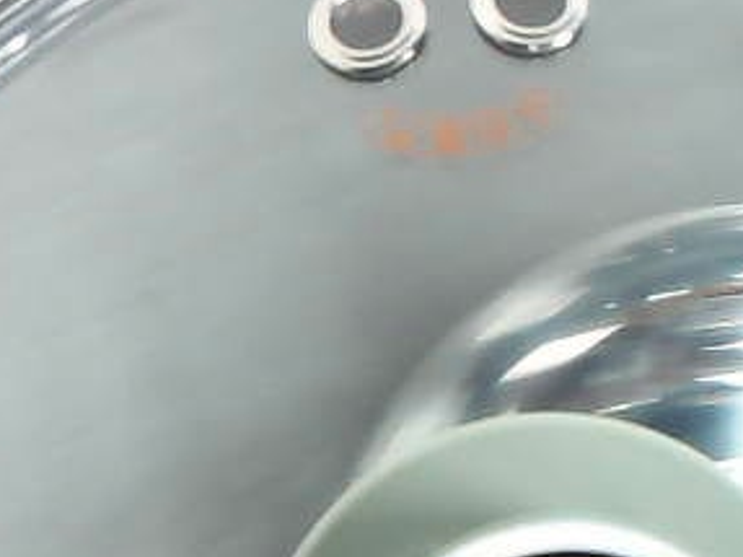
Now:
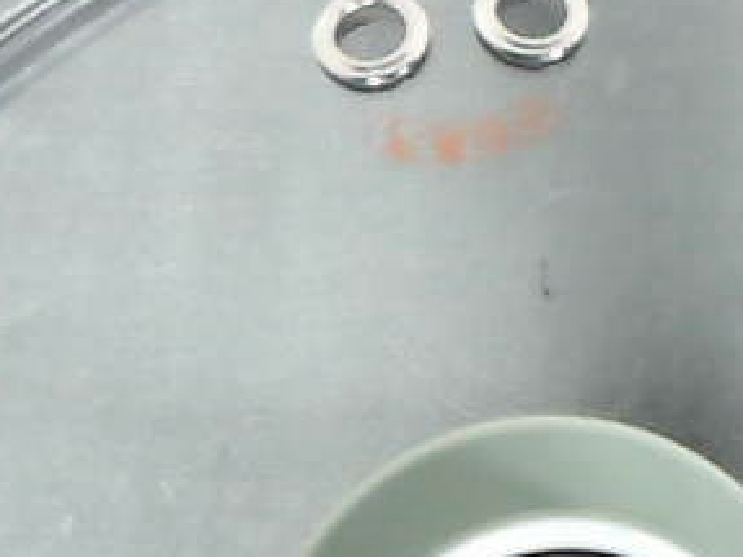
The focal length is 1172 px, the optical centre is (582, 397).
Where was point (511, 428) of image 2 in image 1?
moved
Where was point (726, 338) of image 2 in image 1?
[164, 423]
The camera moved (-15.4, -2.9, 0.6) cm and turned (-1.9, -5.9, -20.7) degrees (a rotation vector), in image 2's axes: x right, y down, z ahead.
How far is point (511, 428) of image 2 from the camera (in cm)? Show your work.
Match in image 1: it moved, so can't triangulate
Depth by eye ≈ 13.5 cm
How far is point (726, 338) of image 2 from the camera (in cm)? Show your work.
Match in image 1: (164, 423)
Lens distortion: small
Without the rotation = (164, 423) rotated by (1.9, 5.9, 20.7) degrees = (317, 261)
Disparity in x = 317 - 726 = -409 px
Pixels from centre = 317 - 582 = -265 px
Depth = (focal length * move right - pixels from centre * move ahead) / disparity = (1172 * (-15.4) - (-265) * 0.6) / (-409) = (-18048.8 - (-159)) / (-409) = -17889.8 / (-409) = 43.7 cm
